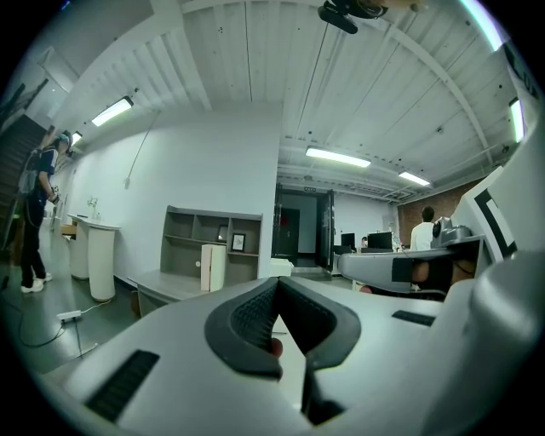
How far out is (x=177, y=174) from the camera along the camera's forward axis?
1.141 m

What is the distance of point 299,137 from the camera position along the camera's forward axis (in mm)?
2087

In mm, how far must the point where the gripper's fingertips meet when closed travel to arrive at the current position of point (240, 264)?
1055

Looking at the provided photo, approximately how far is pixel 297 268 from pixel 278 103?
3.840 m

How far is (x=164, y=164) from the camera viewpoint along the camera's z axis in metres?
1.151

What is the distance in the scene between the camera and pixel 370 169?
8.973 ft

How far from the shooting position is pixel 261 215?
1.024 m

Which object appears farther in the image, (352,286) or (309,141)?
(352,286)

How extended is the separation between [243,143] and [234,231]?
91.5cm

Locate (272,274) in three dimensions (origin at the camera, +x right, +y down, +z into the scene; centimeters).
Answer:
(-0.4, 69.9, 145.2)

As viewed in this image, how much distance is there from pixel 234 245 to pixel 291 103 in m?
1.915

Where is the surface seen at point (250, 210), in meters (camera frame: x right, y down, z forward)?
(-0.200, -0.046, 1.137)

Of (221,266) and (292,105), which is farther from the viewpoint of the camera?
(292,105)

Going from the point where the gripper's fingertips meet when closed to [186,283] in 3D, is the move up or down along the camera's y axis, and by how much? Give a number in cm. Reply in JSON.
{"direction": "down", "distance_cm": 46.0}

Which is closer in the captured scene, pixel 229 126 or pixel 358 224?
pixel 229 126

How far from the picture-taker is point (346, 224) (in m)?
3.881

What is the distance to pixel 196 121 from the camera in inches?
49.98

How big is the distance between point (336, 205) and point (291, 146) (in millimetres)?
2717

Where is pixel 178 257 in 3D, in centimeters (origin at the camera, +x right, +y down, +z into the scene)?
(-87.8, 38.8, 101.0)

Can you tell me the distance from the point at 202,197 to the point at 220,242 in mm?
463

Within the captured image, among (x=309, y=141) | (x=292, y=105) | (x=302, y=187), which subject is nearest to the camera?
(x=292, y=105)

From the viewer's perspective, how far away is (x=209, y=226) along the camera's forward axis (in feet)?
3.558

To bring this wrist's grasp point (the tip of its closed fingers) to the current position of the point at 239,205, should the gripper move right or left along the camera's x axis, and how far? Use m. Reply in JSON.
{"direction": "left", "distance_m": 0.309}

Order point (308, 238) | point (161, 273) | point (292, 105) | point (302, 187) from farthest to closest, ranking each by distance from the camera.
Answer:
point (308, 238) > point (302, 187) > point (292, 105) > point (161, 273)

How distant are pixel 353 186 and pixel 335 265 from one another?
2516 millimetres

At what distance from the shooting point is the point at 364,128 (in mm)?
1597

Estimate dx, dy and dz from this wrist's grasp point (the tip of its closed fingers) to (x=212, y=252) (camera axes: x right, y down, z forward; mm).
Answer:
(-421, 197, 705)
